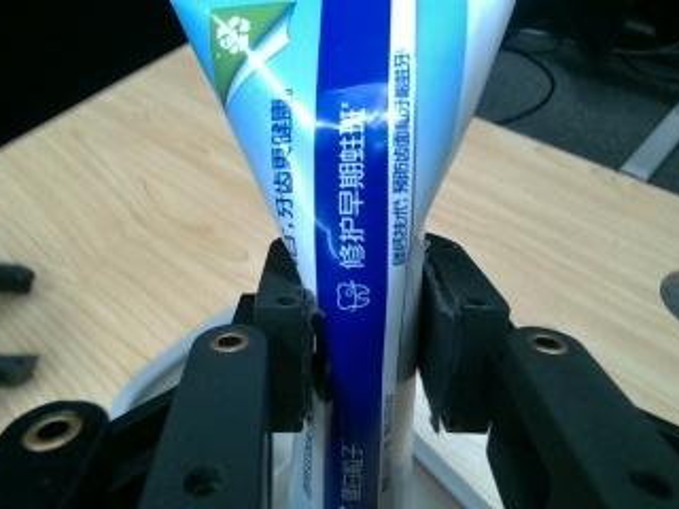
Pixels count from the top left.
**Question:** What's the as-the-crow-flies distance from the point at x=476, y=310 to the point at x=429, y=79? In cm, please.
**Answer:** 3.8 cm

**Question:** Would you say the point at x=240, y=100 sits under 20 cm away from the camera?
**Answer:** yep

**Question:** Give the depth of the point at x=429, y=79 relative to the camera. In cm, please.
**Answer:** 7.4 cm

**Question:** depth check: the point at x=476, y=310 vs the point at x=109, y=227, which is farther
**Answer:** the point at x=109, y=227

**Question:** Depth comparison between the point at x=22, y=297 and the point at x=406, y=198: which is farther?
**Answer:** the point at x=22, y=297

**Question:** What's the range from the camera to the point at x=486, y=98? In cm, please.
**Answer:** 146.0 cm

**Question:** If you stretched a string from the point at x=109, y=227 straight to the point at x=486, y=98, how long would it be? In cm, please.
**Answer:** 136.3 cm

